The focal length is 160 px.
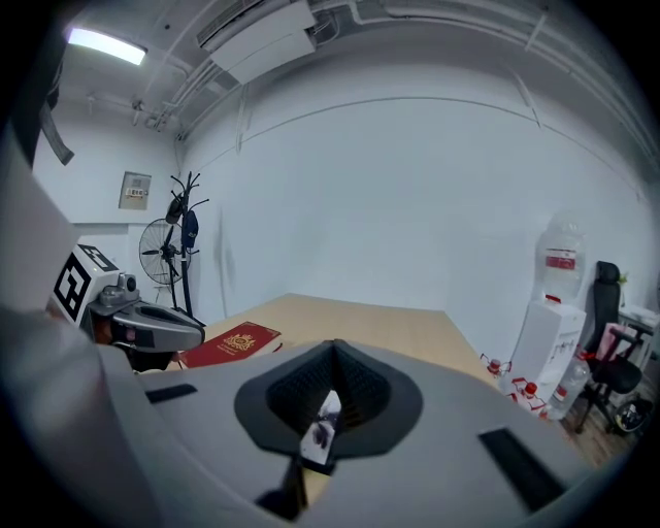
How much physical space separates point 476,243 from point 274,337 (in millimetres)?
1050

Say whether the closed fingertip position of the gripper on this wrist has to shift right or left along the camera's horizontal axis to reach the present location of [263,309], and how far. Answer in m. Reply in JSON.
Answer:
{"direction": "left", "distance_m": 0.364}

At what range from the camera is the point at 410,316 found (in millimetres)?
721

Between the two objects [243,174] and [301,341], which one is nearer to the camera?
[301,341]

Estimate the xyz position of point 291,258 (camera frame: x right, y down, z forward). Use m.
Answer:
(-0.295, -0.040, 1.065)

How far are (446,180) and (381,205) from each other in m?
0.405

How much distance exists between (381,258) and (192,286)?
2.369 meters

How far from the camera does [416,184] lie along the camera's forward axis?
0.755 m

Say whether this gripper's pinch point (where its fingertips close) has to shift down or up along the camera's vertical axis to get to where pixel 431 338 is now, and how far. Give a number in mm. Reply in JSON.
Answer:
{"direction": "down", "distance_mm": 235}

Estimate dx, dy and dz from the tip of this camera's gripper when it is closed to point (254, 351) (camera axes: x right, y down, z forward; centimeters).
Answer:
(-21.0, 18.6, 25.9)

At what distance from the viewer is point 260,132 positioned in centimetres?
107.9

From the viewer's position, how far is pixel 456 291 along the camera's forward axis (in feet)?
2.382

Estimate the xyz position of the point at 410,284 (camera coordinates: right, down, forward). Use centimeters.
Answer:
(43.5, 11.3, 81.5)

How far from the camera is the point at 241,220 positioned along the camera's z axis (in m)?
1.209

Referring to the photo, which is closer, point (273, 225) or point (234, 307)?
point (273, 225)

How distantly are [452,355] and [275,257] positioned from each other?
114.3 centimetres

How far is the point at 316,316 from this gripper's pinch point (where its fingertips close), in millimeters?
662

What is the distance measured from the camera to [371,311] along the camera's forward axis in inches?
31.16

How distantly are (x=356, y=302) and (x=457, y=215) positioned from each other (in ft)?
2.529

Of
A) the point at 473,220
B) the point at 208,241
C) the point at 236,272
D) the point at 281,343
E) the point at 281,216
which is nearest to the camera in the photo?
the point at 281,343

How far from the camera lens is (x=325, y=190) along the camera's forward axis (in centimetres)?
93.6

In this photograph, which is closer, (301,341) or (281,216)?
(301,341)

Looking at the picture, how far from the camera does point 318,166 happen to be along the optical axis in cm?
93.7

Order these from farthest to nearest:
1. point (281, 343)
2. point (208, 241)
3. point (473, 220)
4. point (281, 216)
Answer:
point (208, 241) > point (281, 216) > point (473, 220) > point (281, 343)

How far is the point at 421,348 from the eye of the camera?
457 millimetres

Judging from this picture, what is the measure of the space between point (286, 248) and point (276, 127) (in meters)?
1.054

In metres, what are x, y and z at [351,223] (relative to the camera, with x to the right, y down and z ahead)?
(0.106, -0.243, 0.903)
